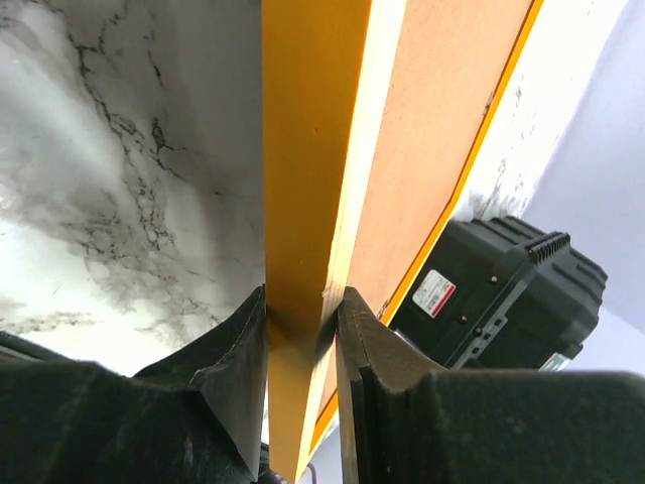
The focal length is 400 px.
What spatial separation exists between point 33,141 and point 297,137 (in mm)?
109

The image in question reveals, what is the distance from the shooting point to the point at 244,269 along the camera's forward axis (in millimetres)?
266

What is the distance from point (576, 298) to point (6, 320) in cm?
52.1

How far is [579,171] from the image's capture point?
2.474 feet

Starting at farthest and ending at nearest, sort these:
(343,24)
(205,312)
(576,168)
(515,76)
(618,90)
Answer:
(576,168), (618,90), (515,76), (205,312), (343,24)

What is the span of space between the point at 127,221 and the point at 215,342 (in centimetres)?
11.6

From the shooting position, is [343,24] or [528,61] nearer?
[343,24]

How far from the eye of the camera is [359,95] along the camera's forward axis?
0.07m

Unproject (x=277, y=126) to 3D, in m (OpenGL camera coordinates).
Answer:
(-0.010, 0.025, -0.082)

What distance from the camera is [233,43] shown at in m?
0.16

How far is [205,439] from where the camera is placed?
0.06 meters

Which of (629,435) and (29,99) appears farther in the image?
(29,99)

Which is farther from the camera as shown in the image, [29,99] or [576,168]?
[576,168]

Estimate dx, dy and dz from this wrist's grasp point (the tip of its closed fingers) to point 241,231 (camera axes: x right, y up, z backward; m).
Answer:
(-0.045, 0.028, -0.092)

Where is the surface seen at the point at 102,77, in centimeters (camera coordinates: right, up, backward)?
(-7.8, 5.9, -13.7)

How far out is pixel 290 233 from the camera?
0.10 meters

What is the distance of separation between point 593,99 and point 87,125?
0.76m

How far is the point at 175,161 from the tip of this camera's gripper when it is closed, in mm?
89

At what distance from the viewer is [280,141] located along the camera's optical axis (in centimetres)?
8.4

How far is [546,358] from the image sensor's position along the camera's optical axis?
449mm

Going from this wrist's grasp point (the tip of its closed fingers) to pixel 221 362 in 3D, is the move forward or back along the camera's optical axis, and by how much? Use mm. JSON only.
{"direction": "back", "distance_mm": 70}

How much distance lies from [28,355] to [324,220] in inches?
7.09

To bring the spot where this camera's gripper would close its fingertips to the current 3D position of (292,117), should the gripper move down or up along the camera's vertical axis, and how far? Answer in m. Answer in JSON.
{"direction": "up", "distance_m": 0.045}

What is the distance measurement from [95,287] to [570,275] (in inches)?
22.38

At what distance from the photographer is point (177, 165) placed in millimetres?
181

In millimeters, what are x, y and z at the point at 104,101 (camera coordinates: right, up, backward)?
(-80, 53, -142)

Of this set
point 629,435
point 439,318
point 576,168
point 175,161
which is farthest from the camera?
point 576,168
